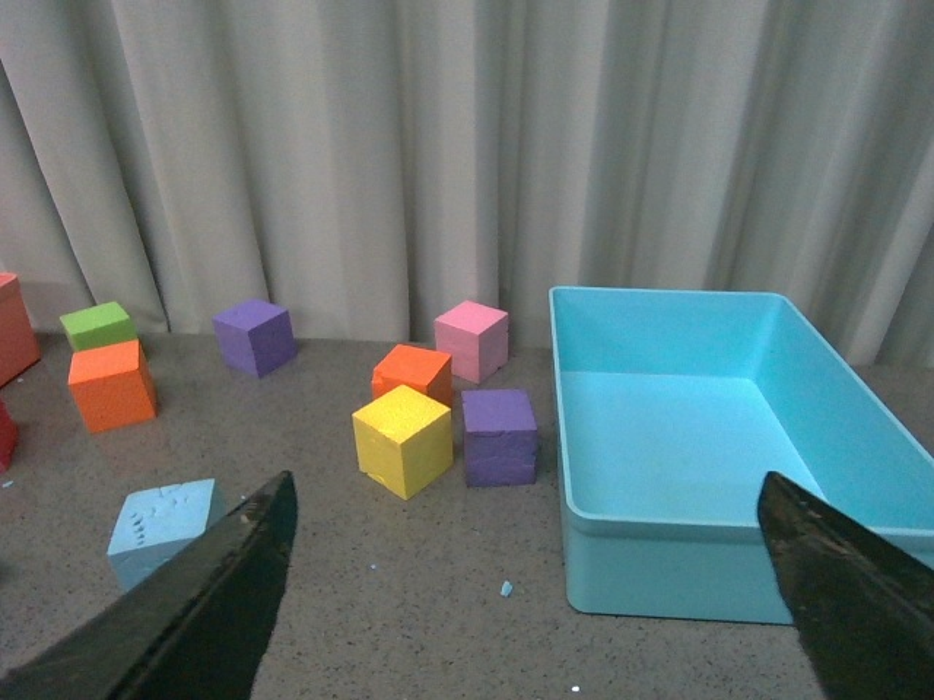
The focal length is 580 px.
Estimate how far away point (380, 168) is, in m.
0.620
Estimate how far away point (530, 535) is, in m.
0.448
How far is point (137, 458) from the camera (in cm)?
53.4
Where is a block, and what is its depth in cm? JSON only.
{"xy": [403, 436], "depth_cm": 45.7}
